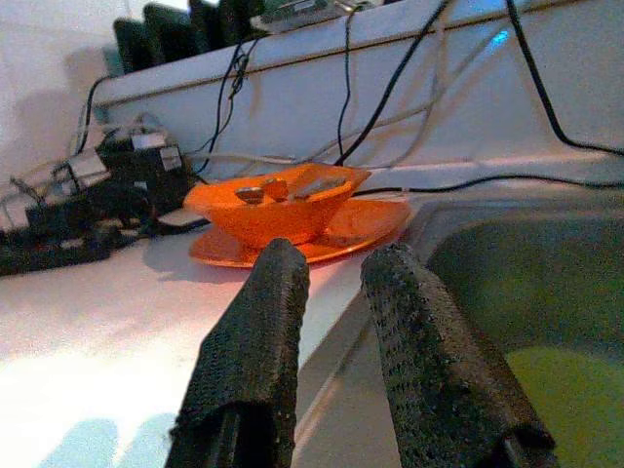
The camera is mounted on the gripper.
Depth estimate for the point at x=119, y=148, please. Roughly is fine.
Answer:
63 centimeters
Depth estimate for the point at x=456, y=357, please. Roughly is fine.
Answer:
6 centimeters
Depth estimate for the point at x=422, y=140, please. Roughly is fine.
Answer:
50 centimeters
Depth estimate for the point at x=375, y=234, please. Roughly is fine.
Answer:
37 centimeters
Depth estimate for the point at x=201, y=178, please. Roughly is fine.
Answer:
65 centimeters
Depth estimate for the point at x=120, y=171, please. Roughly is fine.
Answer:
61 centimeters
